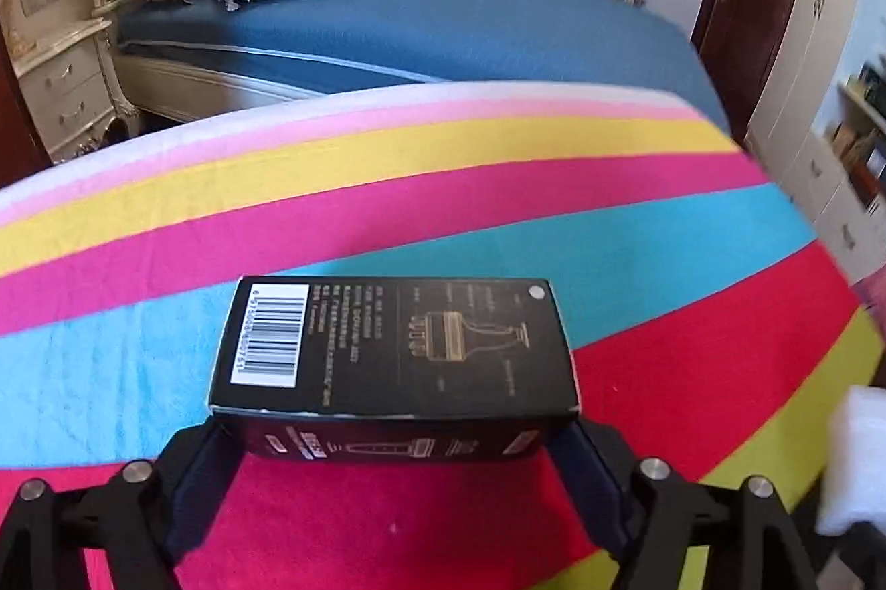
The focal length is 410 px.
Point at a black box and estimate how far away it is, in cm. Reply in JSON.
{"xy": [336, 369], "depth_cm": 9.6}
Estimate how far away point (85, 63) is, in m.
0.927
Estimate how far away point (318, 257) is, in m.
0.172
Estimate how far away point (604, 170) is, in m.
0.227
